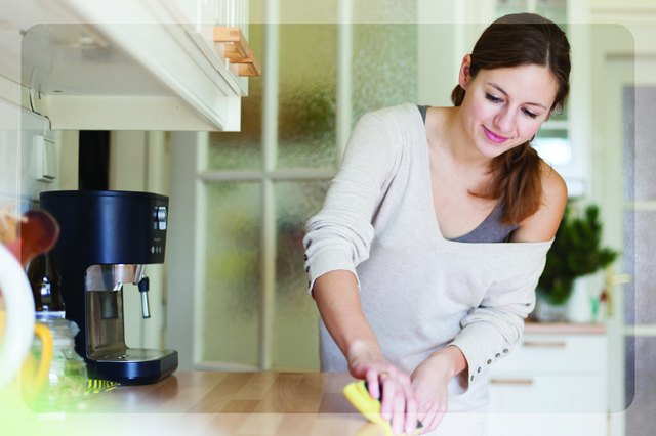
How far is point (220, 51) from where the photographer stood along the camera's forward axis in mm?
1181

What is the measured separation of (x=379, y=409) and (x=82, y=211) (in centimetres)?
57

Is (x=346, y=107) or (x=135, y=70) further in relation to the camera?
(x=346, y=107)

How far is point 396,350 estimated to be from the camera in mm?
1321

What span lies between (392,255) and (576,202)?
5.38 feet

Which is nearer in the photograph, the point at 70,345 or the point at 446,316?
the point at 70,345

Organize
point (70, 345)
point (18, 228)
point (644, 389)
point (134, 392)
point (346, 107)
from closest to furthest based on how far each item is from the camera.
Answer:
point (18, 228), point (70, 345), point (134, 392), point (346, 107), point (644, 389)

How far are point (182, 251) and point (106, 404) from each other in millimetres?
1184

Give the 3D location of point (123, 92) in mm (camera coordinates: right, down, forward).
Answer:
(-331, -203, 1296)

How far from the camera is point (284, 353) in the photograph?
7.03ft

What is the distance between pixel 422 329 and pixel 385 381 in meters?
0.51

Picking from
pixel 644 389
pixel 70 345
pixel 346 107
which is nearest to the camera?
pixel 70 345

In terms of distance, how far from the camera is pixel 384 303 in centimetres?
130

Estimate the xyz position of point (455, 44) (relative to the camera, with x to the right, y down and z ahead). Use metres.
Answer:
(0.34, -0.46, 2.11)

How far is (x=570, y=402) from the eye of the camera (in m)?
2.32

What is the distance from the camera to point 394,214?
4.12ft

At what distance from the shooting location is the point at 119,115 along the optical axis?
1.34m

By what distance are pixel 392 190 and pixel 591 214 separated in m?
1.53

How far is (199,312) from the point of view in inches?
86.0

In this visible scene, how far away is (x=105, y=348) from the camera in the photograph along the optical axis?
1.25 meters

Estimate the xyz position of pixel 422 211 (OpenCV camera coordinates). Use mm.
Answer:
(148, -10, 1245)

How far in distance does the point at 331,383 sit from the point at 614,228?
2060mm

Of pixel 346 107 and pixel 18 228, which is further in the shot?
pixel 346 107
